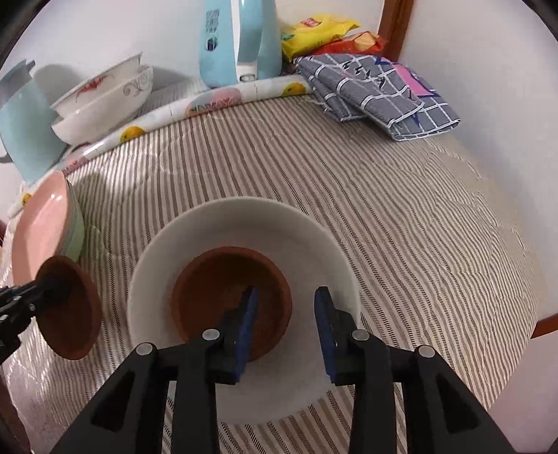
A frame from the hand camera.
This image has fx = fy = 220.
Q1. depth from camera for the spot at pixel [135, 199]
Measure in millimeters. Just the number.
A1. 201

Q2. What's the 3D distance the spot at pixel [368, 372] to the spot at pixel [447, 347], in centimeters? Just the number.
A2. 15.9

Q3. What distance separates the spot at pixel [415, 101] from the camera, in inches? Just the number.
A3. 11.4

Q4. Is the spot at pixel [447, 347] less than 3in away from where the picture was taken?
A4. no

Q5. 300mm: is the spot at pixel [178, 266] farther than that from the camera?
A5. no

